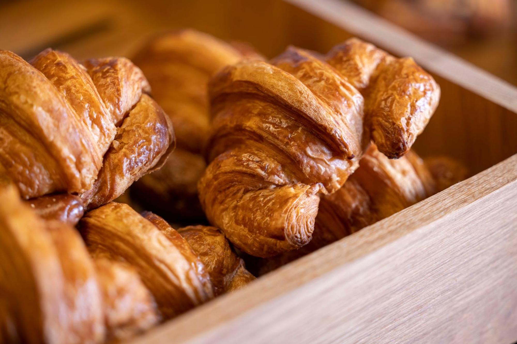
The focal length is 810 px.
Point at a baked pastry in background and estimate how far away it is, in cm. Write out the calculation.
Position in the image: (304, 136)
Edge pixels: (204, 210), (411, 59)
Span in the image = √((411 - 204)² + (210 - 59)²) = 256 px
Actual span ≈ 13.5 cm
Depth = focal length × actual span / span in the image = 810 × 13.5 / 256 = 42.7 cm
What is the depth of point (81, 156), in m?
0.387
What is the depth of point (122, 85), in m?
0.429
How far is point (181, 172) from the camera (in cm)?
52.8
